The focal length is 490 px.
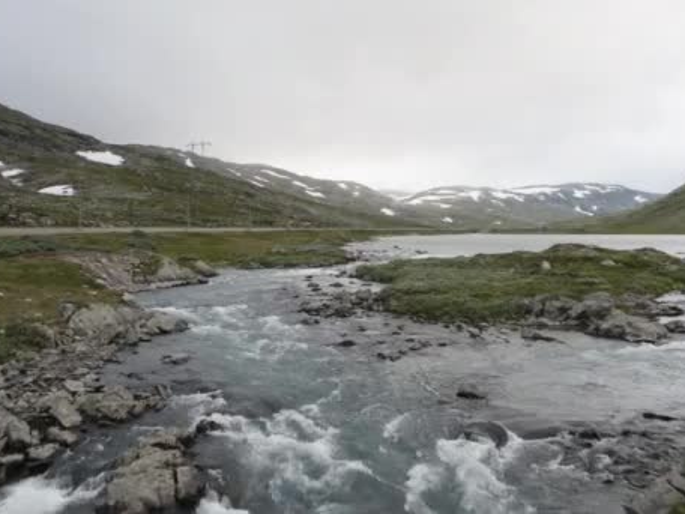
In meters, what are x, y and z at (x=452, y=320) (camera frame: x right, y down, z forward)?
(8.95, 5.19, 39.34)

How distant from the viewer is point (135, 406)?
2145 centimetres

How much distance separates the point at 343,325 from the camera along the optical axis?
3900 centimetres

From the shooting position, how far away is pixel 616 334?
1326 inches

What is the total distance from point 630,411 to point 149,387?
2261 cm

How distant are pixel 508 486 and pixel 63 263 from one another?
163 ft

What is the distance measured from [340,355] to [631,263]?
160 ft

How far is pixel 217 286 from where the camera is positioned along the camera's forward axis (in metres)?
58.2

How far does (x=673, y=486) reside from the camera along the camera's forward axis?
529 inches

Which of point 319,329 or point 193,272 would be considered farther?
point 193,272

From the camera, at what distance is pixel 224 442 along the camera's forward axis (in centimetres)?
1921

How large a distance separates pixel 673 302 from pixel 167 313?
148 ft

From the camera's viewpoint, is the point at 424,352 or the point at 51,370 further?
the point at 424,352

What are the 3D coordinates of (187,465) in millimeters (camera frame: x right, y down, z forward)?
(-5285, 7084, 16544)

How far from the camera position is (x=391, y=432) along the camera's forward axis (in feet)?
66.2

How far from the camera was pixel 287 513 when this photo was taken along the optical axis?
1510cm

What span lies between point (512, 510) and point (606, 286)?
39225 mm

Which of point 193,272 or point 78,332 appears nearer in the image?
point 78,332

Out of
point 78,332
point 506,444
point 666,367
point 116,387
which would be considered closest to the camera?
point 506,444

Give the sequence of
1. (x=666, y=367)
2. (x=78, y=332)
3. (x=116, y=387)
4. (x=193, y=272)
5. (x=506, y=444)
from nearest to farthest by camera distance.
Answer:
(x=506, y=444)
(x=116, y=387)
(x=666, y=367)
(x=78, y=332)
(x=193, y=272)

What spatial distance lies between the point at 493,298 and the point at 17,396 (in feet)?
117

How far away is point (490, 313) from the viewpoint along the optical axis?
1581 inches

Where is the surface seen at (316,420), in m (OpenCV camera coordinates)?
(-1.15, 7.18, 21.37)
